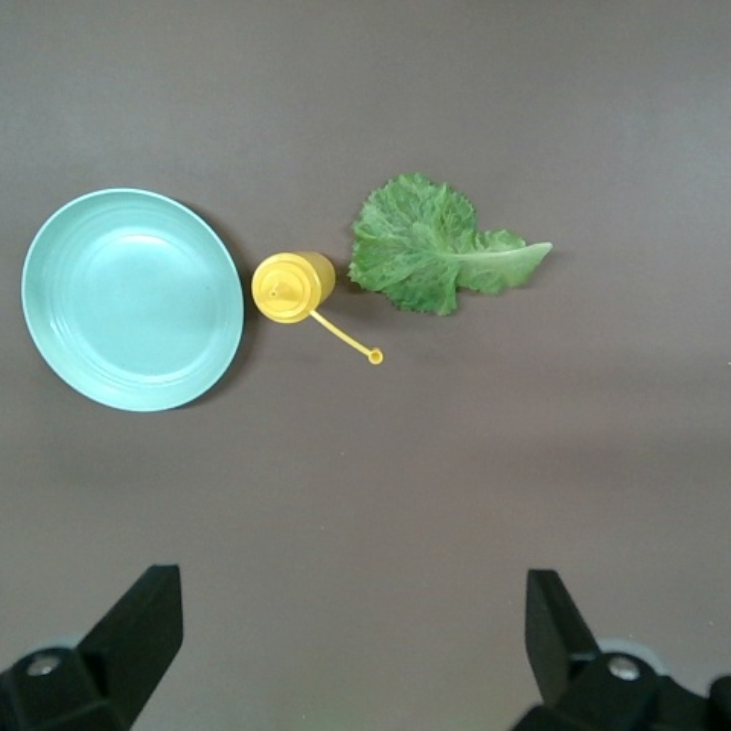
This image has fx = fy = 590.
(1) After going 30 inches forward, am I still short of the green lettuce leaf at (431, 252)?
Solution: nope
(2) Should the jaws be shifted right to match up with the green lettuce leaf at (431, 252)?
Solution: yep
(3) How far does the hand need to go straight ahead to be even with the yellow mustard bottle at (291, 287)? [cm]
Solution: The yellow mustard bottle at (291, 287): 24.2 centimeters.
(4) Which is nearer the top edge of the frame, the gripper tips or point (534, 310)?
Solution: Point (534, 310) is nearer the top of the frame than the gripper tips.
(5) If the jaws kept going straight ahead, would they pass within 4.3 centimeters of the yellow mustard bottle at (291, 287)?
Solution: nope
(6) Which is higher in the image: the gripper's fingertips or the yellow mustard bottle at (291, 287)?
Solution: The yellow mustard bottle at (291, 287) is higher in the image.
